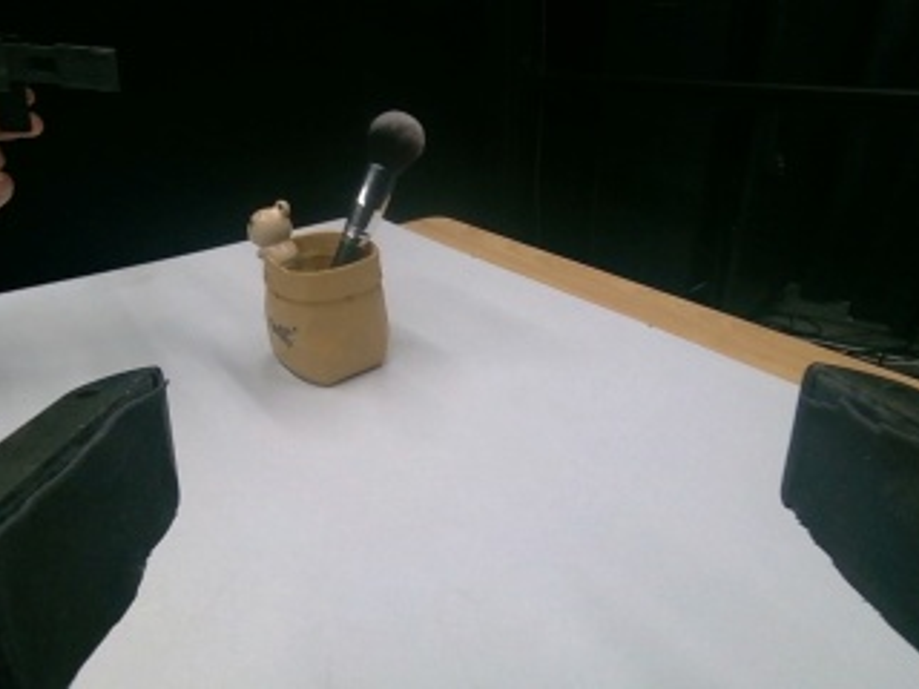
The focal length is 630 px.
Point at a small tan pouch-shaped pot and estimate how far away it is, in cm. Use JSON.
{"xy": [325, 314], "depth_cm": 37.0}
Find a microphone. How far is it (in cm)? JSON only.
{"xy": [394, 133], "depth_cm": 37.4}
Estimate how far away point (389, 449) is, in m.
0.333
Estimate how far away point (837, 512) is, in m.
0.078
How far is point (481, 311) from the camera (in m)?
0.485
